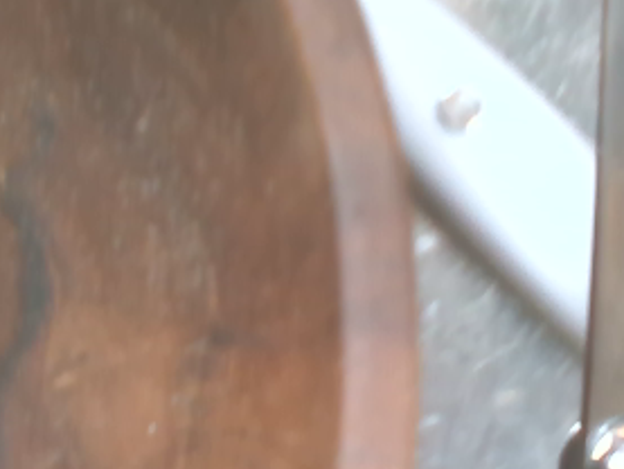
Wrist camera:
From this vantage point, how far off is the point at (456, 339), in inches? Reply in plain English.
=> Depth: 6.2 inches.
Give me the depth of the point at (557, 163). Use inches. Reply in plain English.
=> Around 5.8 inches.
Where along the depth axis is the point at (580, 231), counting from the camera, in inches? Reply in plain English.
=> Close to 5.8 inches.
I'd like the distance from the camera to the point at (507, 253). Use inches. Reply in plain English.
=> Roughly 5.9 inches from the viewpoint.
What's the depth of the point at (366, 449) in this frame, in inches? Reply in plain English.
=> Estimated at 4.3 inches.
